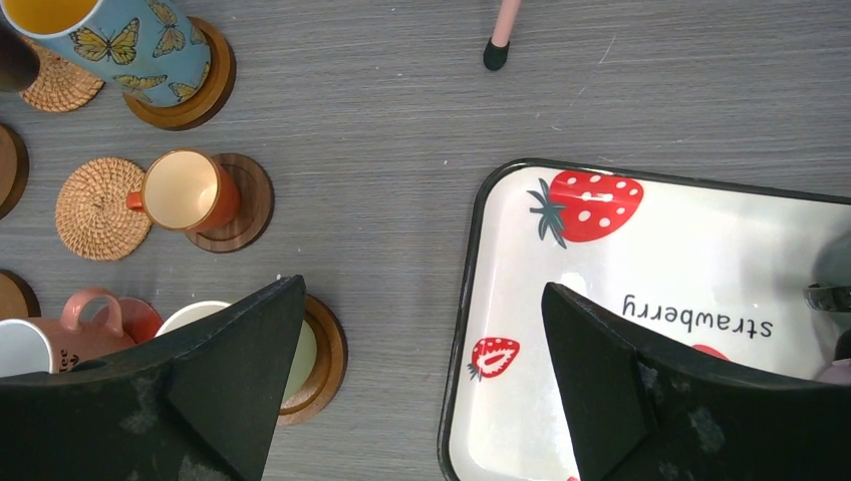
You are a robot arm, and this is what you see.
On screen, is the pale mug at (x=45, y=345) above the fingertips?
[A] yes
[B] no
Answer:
[B] no
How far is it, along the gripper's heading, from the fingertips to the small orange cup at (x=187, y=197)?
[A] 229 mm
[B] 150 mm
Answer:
[B] 150 mm
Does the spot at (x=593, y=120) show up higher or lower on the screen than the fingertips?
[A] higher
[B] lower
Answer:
[A] higher
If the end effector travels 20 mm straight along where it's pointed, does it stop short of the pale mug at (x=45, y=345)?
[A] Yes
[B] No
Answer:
[A] Yes
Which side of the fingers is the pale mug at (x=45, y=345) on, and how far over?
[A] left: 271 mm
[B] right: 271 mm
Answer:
[A] left: 271 mm
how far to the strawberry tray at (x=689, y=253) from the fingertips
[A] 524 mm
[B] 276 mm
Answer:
[B] 276 mm
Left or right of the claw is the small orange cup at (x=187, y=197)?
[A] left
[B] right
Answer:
[A] left
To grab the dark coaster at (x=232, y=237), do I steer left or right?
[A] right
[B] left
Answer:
[B] left
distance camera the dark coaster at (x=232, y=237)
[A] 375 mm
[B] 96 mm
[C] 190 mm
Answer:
[A] 375 mm
